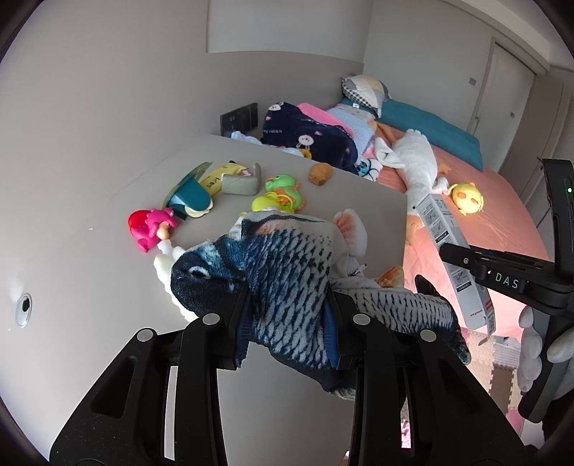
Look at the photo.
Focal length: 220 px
Prompt: Out of the spot at (336, 349) and the spot at (97, 222), which one is the farther away?
Response: spot at (97, 222)

Prompt: Tell me how far into the scene the spot at (314, 412) sits, measured from the camera. [meters] Digits only.
Response: 0.151

Prompt: The spot at (316, 98) is how far from the camera, in meters? Digits only.
Response: 1.117

Prompt: Distance of the spot at (441, 171) relative to the spot at (314, 412), in meters? Digits only.
Response: 1.424

Prompt: Is the separation between the spot at (206, 220) and the camera under 0.67 meters? Answer yes or no.
Response: yes

Prompt: Kindly provide the distance between the spot at (206, 220) and the spot at (316, 98). [meters] Digits only.
Response: 1.132

